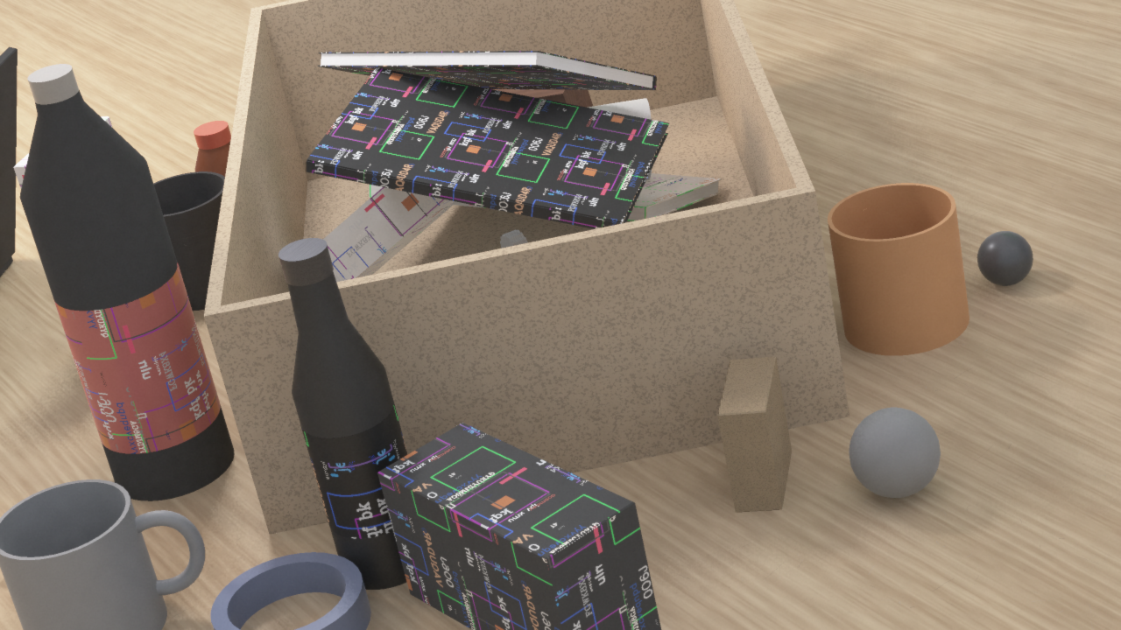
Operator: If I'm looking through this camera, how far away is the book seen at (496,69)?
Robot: About 1.70 meters.
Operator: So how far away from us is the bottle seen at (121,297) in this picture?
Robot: About 1.52 meters.
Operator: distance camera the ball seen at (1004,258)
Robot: About 1.61 meters.
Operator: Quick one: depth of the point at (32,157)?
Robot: About 1.50 meters.
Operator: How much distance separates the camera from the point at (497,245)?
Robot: About 1.85 meters.
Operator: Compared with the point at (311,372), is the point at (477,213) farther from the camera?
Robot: Yes.
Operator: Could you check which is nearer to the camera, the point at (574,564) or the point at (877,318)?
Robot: The point at (574,564).
